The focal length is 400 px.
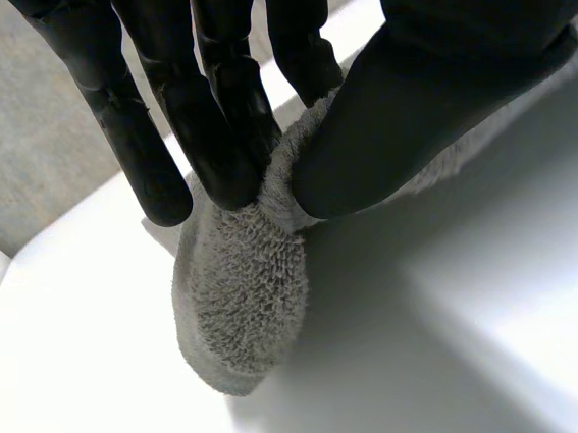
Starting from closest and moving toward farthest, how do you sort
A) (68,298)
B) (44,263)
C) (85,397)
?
(85,397)
(68,298)
(44,263)

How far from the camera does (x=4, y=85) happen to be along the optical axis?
571 mm

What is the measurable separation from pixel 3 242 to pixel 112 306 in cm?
42.4

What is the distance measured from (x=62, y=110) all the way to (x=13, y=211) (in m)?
0.184

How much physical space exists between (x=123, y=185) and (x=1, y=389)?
1.090 feet

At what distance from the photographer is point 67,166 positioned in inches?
25.30

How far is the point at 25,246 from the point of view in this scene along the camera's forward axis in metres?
0.634

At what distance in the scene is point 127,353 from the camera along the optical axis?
294mm

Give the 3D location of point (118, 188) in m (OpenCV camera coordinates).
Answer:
(-0.260, -0.042, 0.602)

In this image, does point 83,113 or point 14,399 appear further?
point 83,113

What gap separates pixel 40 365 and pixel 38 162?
405 mm

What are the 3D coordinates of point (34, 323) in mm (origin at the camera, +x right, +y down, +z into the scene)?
(-259, 109, 399)

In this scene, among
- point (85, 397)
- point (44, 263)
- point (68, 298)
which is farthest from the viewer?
point (44, 263)

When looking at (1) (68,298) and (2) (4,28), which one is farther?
(2) (4,28)

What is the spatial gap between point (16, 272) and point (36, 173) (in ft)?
0.552

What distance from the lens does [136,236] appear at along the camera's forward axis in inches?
17.25

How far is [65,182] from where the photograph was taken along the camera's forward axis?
0.649 meters

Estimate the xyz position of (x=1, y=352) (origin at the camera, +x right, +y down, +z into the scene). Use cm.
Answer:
(-28.3, 13.4, 38.6)

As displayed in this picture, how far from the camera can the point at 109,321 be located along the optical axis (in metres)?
0.337

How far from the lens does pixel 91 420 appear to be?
0.257 metres

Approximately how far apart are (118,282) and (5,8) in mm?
452

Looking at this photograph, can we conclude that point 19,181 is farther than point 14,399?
Yes

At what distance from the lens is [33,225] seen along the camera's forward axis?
0.652 meters
